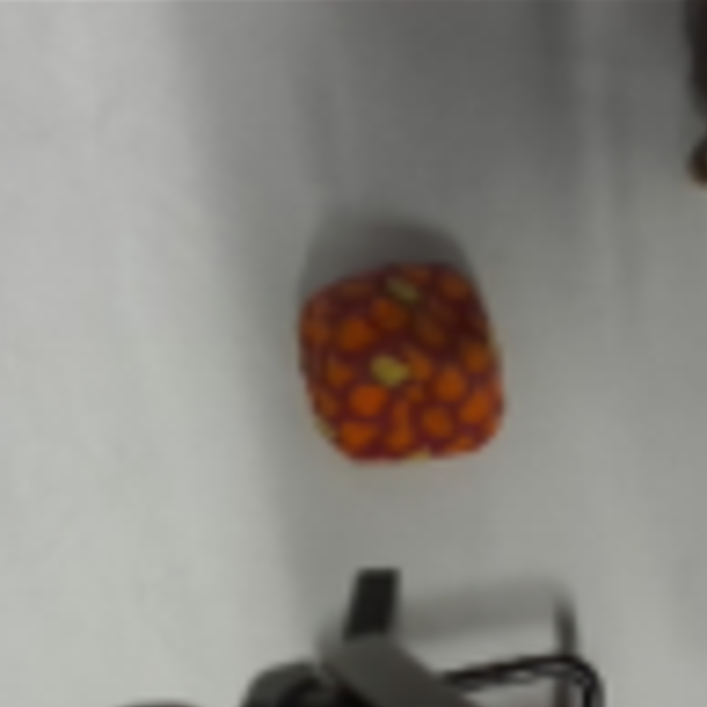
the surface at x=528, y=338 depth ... 31.0 cm.
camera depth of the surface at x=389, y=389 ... 26.5 cm.
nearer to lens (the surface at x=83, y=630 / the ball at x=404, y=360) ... The ball at x=404, y=360.
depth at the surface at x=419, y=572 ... 32.8 cm.
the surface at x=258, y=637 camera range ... 33.7 cm.
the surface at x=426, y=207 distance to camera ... 30.5 cm.
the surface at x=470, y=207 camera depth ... 30.4 cm.
